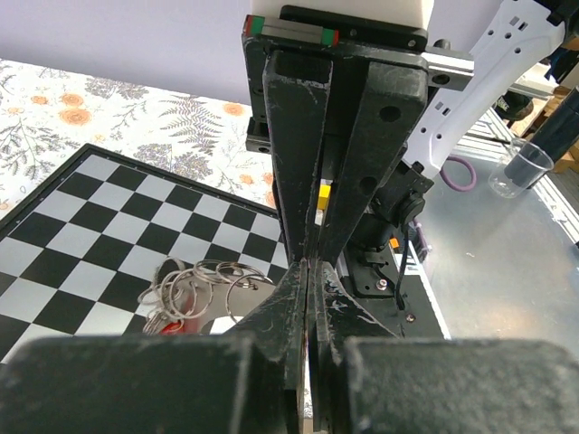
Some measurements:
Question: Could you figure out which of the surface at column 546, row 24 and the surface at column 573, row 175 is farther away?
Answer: the surface at column 573, row 175

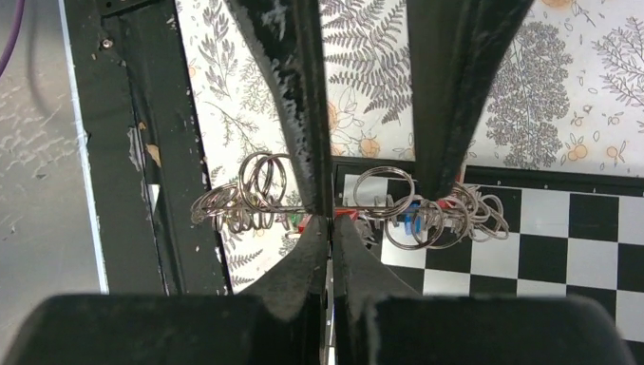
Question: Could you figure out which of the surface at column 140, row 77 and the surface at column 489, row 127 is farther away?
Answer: the surface at column 140, row 77

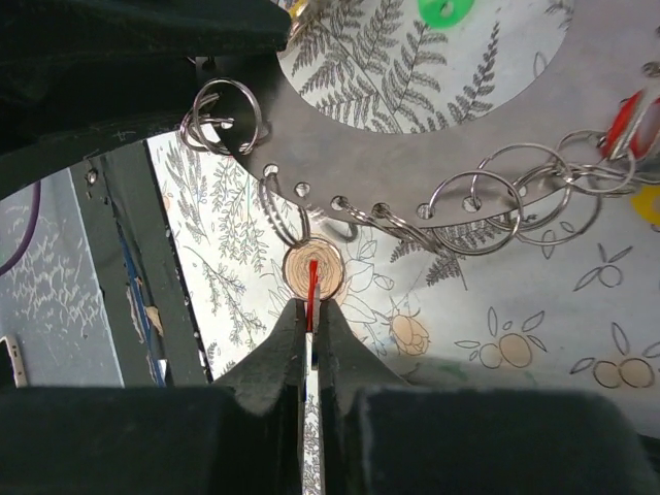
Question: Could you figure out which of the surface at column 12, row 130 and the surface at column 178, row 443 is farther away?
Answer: the surface at column 12, row 130

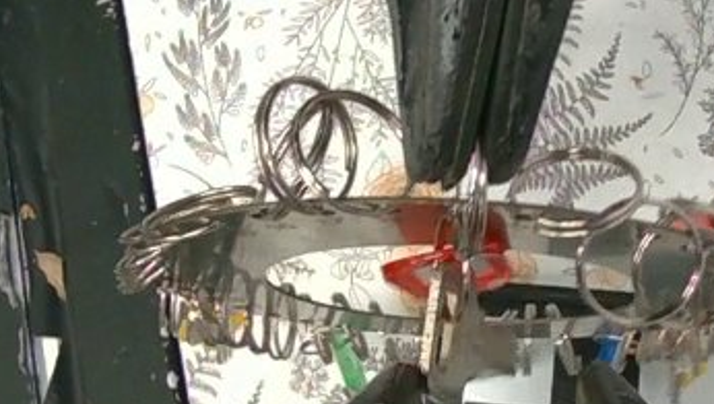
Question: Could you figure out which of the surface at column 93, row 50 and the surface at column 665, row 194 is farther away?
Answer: the surface at column 93, row 50

